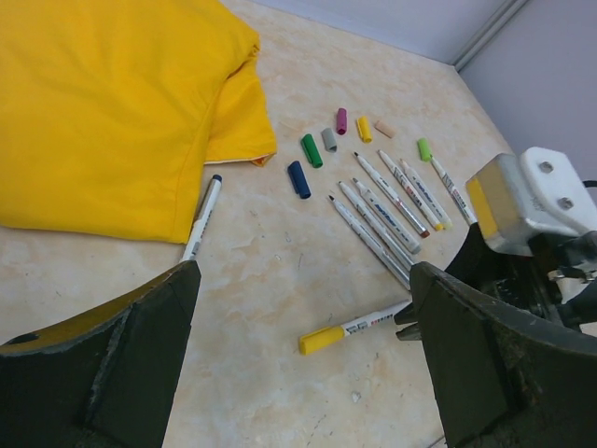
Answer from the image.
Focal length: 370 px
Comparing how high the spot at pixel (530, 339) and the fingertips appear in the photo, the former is lower.
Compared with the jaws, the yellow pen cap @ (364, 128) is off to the right.
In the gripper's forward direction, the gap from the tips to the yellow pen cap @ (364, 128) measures 332 millimetres.
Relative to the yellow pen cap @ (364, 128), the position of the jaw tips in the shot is lower.
